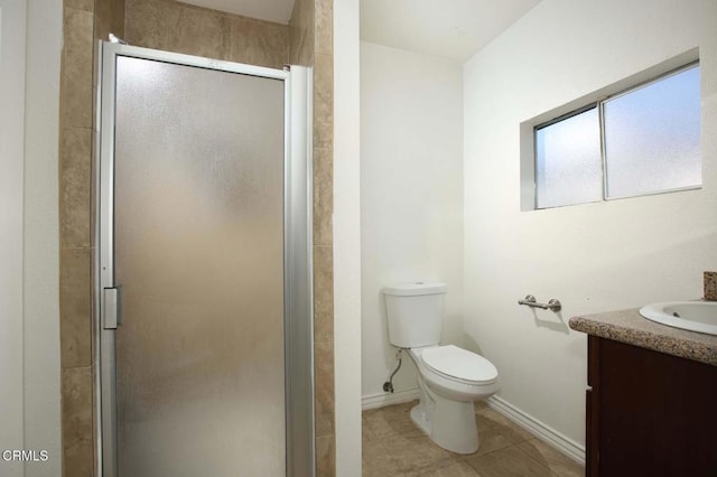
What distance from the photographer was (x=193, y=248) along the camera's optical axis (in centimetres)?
111

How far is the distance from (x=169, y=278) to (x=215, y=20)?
5.39ft

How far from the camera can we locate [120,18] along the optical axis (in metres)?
1.50

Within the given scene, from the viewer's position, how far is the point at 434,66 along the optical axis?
223cm

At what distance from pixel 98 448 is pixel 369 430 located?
135cm

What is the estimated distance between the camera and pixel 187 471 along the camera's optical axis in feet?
3.60

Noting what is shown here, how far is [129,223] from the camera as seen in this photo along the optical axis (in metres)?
1.05

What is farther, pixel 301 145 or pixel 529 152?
pixel 529 152

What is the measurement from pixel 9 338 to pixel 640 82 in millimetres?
2758

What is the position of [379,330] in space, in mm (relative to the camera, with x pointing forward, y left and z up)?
(2070, -149, -665)

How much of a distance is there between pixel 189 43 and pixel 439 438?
2.75 metres

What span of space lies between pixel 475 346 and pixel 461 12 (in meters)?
2.28

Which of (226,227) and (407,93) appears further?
(407,93)

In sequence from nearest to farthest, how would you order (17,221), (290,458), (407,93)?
(17,221) → (290,458) → (407,93)

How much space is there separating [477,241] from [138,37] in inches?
98.9

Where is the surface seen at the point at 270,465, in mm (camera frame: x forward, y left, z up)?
(1183, 361, -932)

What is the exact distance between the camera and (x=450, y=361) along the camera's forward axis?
1706 millimetres

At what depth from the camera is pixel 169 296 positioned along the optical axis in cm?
109

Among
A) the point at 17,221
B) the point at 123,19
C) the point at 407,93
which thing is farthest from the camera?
the point at 407,93

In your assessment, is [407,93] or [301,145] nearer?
[301,145]

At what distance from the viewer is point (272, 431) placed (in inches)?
47.0

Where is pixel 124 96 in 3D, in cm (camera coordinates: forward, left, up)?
(105, 85, 52)

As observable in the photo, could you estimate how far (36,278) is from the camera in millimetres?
976
